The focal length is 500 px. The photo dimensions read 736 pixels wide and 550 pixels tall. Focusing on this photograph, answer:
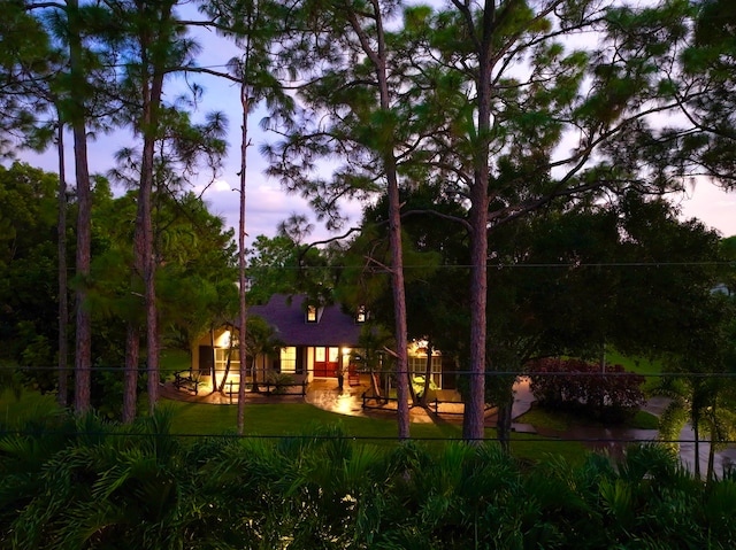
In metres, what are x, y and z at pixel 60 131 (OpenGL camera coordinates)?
(-5.93, 2.77, -9.63)

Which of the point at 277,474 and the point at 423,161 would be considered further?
the point at 423,161

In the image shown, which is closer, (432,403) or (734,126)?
(734,126)

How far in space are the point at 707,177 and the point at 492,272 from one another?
13.4ft

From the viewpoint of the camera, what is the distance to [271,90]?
898cm

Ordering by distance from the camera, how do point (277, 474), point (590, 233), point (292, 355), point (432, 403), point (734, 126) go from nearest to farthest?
point (277, 474)
point (734, 126)
point (590, 233)
point (432, 403)
point (292, 355)

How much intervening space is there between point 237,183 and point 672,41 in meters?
7.79

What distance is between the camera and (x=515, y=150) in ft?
32.6

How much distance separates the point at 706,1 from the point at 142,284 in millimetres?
10057

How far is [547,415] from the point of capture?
53.8 feet

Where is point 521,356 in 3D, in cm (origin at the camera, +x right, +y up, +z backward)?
(368, -196, -1199)

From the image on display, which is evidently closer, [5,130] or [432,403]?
[5,130]

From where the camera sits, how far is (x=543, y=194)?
10297 mm

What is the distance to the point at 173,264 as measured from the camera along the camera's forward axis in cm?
1341

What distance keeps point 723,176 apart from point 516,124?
3610mm

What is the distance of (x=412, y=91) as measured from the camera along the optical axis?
9.23m

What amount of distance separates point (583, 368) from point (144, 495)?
1722cm

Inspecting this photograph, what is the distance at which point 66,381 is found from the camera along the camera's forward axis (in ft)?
29.1

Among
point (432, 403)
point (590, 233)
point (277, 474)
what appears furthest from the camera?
point (432, 403)

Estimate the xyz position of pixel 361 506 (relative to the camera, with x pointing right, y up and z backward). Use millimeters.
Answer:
(-40, -1452, -3125)

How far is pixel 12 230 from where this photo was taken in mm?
16719

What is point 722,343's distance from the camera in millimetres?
9797

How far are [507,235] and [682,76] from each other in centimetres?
400
